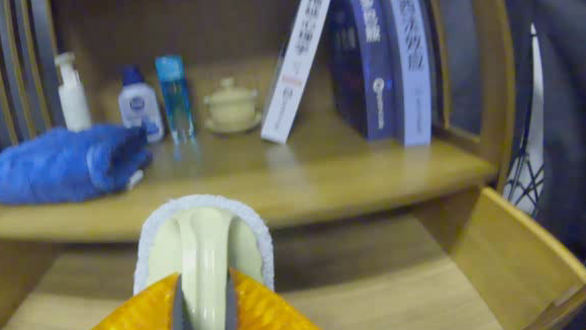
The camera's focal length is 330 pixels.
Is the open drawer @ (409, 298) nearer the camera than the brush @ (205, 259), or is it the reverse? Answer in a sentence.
Looking at the open drawer @ (409, 298) and the brush @ (205, 259), what sits nearer the lens is the brush.
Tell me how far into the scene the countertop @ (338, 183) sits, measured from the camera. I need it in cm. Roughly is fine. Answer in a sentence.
Looking through the camera, the countertop @ (338, 183) is about 29 cm away.
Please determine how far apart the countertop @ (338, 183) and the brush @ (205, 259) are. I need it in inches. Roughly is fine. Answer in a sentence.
The countertop @ (338, 183) and the brush @ (205, 259) sit about 7 in from each other.
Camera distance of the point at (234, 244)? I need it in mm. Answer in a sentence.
In this image, the depth of the point at (234, 244) is roughly 158 mm.
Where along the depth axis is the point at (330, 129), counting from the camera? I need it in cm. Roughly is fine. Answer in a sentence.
Along the camera's viewing axis, the point at (330, 129) is 46 cm out.
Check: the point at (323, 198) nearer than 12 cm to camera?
no
